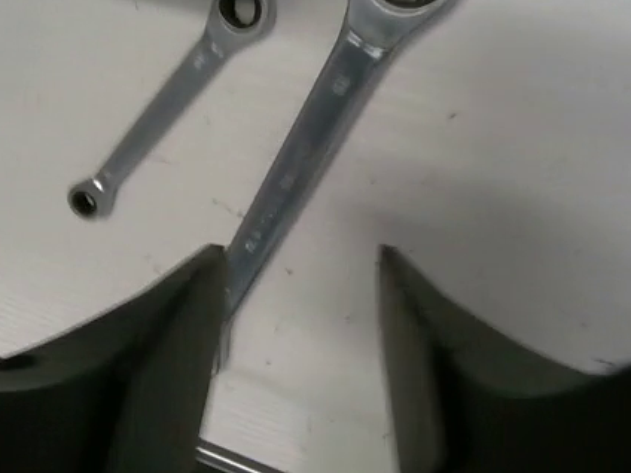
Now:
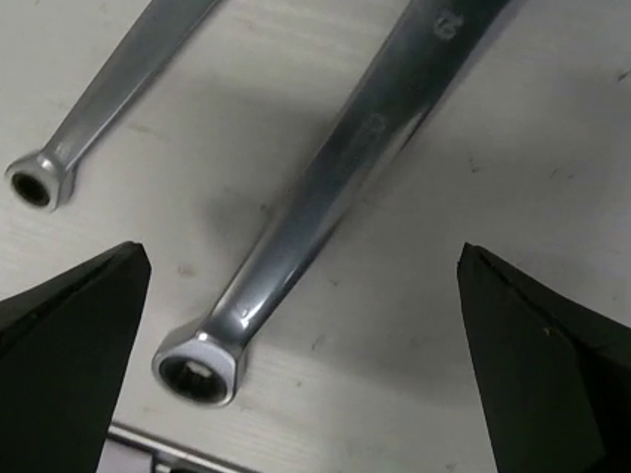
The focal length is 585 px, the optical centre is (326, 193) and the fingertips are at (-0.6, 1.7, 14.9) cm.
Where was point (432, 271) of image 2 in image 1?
[353, 259]
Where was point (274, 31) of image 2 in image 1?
[244, 94]
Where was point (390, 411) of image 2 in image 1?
[336, 383]
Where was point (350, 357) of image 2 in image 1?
[303, 336]
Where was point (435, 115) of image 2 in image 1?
[342, 144]
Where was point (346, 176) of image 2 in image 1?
[290, 189]
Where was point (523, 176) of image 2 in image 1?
[403, 184]
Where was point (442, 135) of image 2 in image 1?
[349, 157]
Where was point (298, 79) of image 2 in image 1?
[258, 124]
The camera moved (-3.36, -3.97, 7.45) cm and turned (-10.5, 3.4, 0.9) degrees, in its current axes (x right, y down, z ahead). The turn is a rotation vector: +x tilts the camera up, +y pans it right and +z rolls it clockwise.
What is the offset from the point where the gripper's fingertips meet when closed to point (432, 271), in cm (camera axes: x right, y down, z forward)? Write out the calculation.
Match in image 1: (353, 259)
Lens distortion: small
Without the rotation = (353, 259) rotated by (10.5, -3.4, -0.9) degrees = (318, 151)
Parallax in y = 151 - 271 = -120 px
Pixels from centre = 151 - 193 = -42 px
Depth = (focal length × move down - pixels from centre × move ahead) / parallax = (585 × (-3.97) - (-42) × 7.45) / (-120) = (-2322.45 - (-312.9)) / (-120) = -2009.55 / (-120) = 16.7 cm
Right of the camera = (x - centre x) × depth / focal length = (432 - 326) × 16.7 / 585 = 3.0 cm
Down from the camera = (y - centre y) × depth / focal length = (271 - 193) × 16.7 / 585 = 2.2 cm
Offset = (right, down, depth) - fingertips = (3.0, 2.2, 16.7) - (-0.6, 1.7, 14.9) = (3.6, 0.5, 1.8) cm
Between the fingers? maybe
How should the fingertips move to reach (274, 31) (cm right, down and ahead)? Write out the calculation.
Match in image 1: (244, 94)
Lens distortion: small
Without the rotation = (244, 94) rotated by (10.5, -3.4, -0.9) degrees = (201, -21)
Parallax in x = 201 - 274 = -73 px
Pixels from centre = 201 - 326 = -125 px
Depth = (focal length × move right - pixels from centre × move ahead) / parallax = (585 × (-3.36) - (-125) × 7.45) / (-73) = (-1965.6 - (-931.25)) / (-73) = -1034.35 / (-73) = 14.2 cm
Right of the camera = (x - centre x) × depth / focal length = (274 - 326) × 14.2 / 585 = -1.3 cm
Down from the camera = (y - centre y) × depth / focal length = (31 - 193) × 14.2 / 585 = -3.9 cm
Offset = (right, down, depth) - fingertips = (-1.3, -3.9, 14.2) - (-0.6, 1.7, 14.9) = (-0.7, -5.6, -0.7) cm
Between the fingers? no
